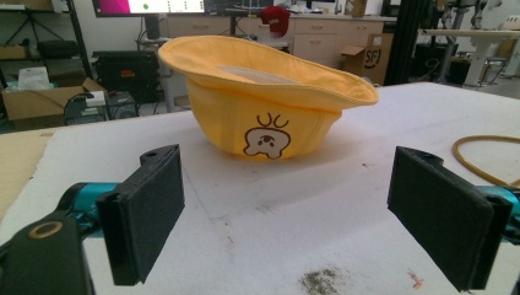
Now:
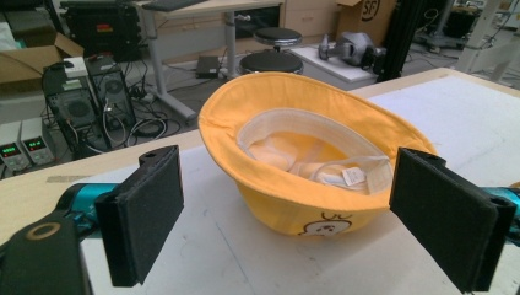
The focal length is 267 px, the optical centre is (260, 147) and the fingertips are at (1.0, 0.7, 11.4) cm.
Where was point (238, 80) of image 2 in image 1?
[204, 37]
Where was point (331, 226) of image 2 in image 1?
[271, 139]
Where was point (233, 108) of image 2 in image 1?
[197, 55]
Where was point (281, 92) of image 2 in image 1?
[244, 55]
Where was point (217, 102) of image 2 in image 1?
[181, 44]
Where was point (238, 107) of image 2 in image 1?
[202, 56]
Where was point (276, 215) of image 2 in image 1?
[219, 124]
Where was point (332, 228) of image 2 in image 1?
[273, 141]
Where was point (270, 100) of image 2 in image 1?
[233, 59]
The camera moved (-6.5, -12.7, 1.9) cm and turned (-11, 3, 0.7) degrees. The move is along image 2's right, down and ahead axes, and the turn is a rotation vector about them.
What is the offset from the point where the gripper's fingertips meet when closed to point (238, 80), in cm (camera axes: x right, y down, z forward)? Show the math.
Same point in image 1: (204, 37)
Lens distortion: small
With the camera's turn undone = (204, 37) rotated by (11, -3, -0.7) degrees = (180, -30)
Disparity in y = -30 - 80 = -110 px
Pixels from centre = -30 - 147 = -177 px
Depth = (focal length * move down - pixels from centre * move ahead) / disparity = (267 * (-12.7) - (-177) * 1.9) / (-110) = (-3390.9 - (-336.3)) / (-110) = -3054.6 / (-110) = 27.8 cm
Right of the camera = (x - centre x) * depth / focal length = (238 - 260) * 27.8 / 267 = -2.3 cm
Down from the camera = (y - centre y) * depth / focal length = (80 - 147) * 27.8 / 267 = -7.0 cm
From the fingertips = (right, down, depth) - fingertips = (-2.3, -7.0, 27.8) - (1.0, 0.7, 11.4) = (-3.3, -7.7, 16.4) cm
Between the fingers? no
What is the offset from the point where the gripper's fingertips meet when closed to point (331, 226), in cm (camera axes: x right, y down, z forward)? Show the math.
Same point in image 1: (271, 139)
Lens distortion: small
With the camera's turn undone = (271, 139) rotated by (11, -3, -0.7) degrees = (257, 87)
Disparity in y = 87 - 226 = -139 px
Pixels from centre = 87 - 147 = -60 px
Depth = (focal length * move down - pixels from centre * move ahead) / disparity = (267 * (-12.7) - (-60) * 1.9) / (-139) = (-3390.9 - (-114)) / (-139) = -3276.9 / (-139) = 23.6 cm
Right of the camera = (x - centre x) * depth / focal length = (331 - 260) * 23.6 / 267 = 6.3 cm
Down from the camera = (y - centre y) * depth / focal length = (226 - 147) * 23.6 / 267 = 7.0 cm
From the fingertips = (right, down, depth) - fingertips = (6.3, 7.0, 23.6) - (1.0, 0.7, 11.4) = (5.3, 6.3, 12.2) cm
Between the fingers? no
